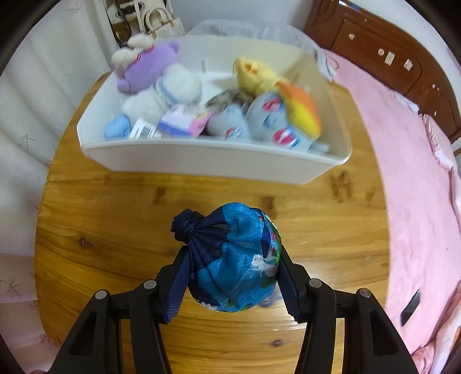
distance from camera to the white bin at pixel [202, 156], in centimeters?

15.8 cm

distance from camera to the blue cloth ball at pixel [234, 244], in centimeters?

10.6 cm

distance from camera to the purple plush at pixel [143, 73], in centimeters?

19.2 cm

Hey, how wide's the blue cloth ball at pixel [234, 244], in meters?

0.060 m

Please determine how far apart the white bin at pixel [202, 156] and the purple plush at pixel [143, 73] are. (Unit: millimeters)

189 mm

